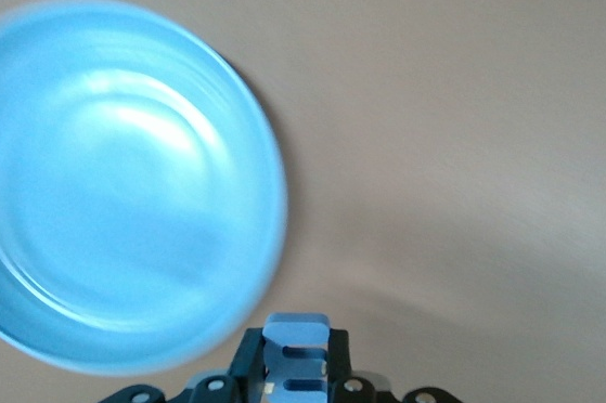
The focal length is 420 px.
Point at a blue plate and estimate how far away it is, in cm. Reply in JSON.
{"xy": [128, 186], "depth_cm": 24.2}
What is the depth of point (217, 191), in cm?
24.1
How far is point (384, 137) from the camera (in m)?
0.243
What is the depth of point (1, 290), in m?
0.241
